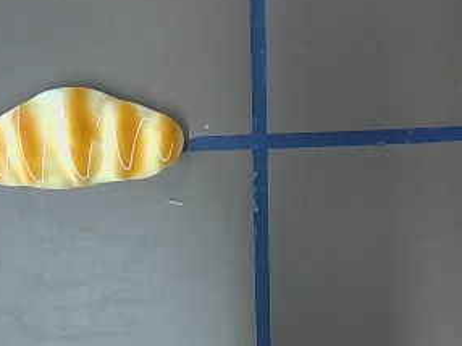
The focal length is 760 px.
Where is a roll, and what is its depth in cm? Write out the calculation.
Position in the image: (78, 141)
Edge pixels: (71, 88), (79, 187)
Size in pixels = sqrt((79 - 71)^2 + (187 - 88)^2) = 99 px
Physical size ≈ 6.1 cm
Depth = focal length * physical size / size in pixels = 760 * 6.1 / 99 = 46.8 cm
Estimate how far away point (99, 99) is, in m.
0.475
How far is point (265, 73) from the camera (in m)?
0.494
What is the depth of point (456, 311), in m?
0.528
